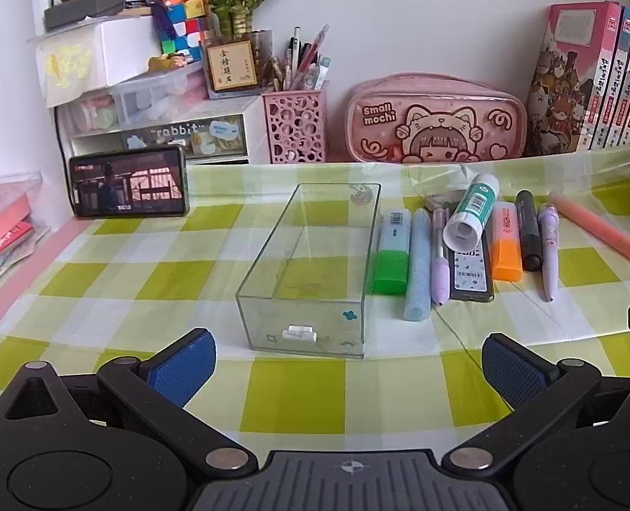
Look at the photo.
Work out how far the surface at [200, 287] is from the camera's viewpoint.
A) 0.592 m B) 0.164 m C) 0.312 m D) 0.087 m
C)
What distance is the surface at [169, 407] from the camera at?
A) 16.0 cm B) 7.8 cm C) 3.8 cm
B)
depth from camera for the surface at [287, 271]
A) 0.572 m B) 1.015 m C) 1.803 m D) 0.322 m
D)
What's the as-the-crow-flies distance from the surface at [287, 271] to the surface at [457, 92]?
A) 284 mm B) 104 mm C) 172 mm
A)
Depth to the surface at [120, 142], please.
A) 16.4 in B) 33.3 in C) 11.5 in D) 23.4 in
A)
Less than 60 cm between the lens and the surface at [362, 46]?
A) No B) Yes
B)
